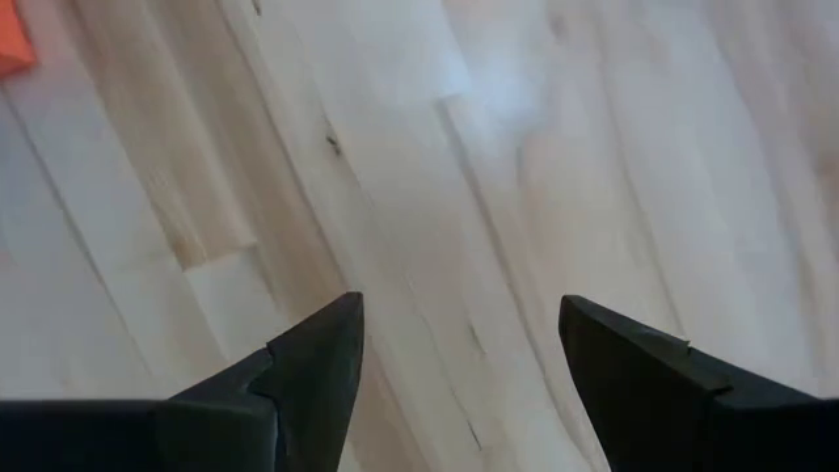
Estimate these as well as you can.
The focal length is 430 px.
Q: Give the fingertip-relative position of the orange block, gripper frame. Answer in a sentence.
A: The fingertips will meet the orange block after a gripper-frame move of 20.5 centimetres to the left, 7.0 centimetres up and 12.4 centimetres forward.
